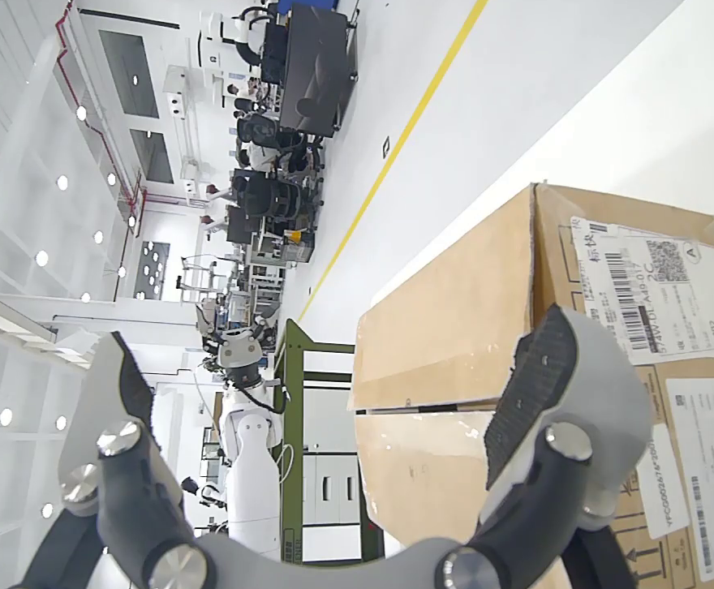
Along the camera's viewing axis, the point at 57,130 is eighteen feet out.
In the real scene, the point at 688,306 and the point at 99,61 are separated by twenty-seven feet, point to point.
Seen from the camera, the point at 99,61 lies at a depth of nineteen feet.
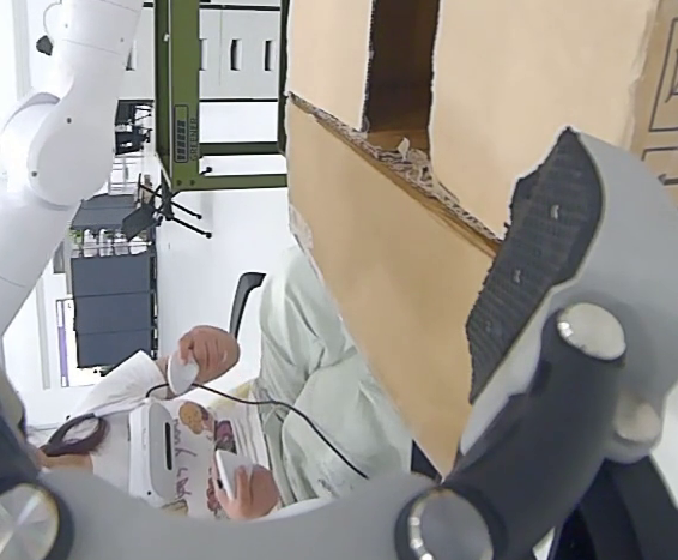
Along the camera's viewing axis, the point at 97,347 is nineteen feet out.
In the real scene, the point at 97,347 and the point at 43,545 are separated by twenty feet, point to point.
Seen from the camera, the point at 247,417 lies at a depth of three feet.
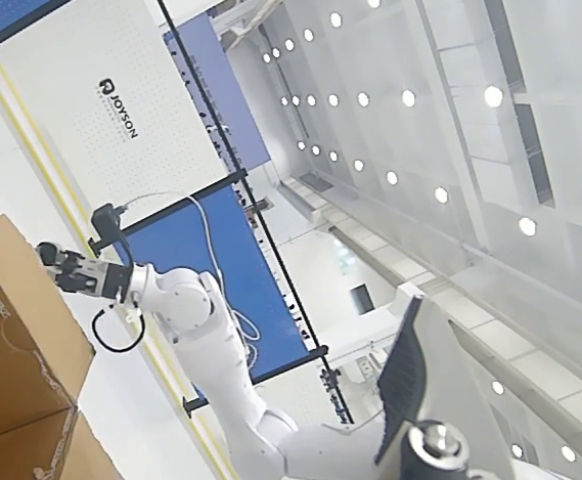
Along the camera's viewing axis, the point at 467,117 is twenty-three feet out.
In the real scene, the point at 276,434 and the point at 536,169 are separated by twenty-one feet, point to point.
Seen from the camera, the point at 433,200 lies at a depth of twenty-seven feet.
